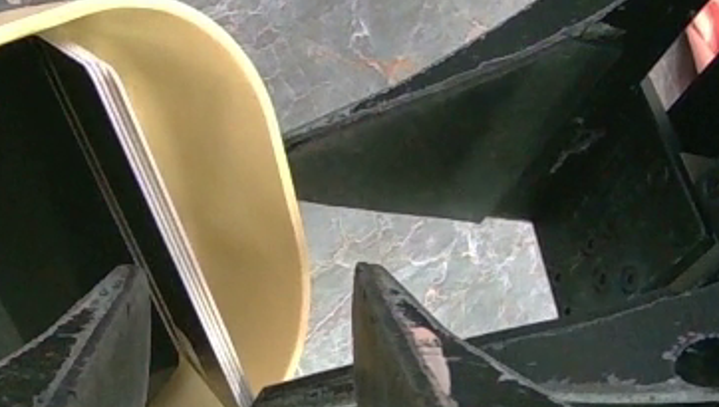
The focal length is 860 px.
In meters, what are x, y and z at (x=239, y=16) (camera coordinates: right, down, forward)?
(-0.033, -0.051, 0.229)

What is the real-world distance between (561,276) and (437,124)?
0.053 meters

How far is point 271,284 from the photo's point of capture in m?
0.197

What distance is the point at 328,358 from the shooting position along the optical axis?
0.271 metres

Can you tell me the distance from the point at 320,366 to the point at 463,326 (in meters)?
0.078

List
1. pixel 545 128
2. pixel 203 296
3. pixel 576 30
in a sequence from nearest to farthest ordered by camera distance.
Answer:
pixel 203 296 < pixel 576 30 < pixel 545 128

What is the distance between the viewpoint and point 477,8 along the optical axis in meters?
0.317

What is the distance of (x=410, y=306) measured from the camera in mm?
122

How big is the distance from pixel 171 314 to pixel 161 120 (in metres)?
0.044

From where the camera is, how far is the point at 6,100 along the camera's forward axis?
0.149m

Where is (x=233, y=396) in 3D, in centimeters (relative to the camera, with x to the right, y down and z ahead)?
(-2.5, 3.7, 16.4)

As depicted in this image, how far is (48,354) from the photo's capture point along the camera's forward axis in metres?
0.099

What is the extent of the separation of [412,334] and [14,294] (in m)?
0.083

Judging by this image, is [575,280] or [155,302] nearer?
[155,302]

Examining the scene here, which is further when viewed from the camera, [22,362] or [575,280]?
[575,280]

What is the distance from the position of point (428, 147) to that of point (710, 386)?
0.083 m

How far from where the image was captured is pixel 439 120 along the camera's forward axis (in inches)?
7.49

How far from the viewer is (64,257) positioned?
161 mm

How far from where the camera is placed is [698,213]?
17.7 cm

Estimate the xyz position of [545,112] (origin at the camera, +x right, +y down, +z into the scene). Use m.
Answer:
(0.040, -0.020, 0.193)

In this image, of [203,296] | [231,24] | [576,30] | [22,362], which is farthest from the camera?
[231,24]

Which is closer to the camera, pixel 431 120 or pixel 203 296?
pixel 203 296

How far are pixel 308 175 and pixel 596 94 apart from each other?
0.214 ft
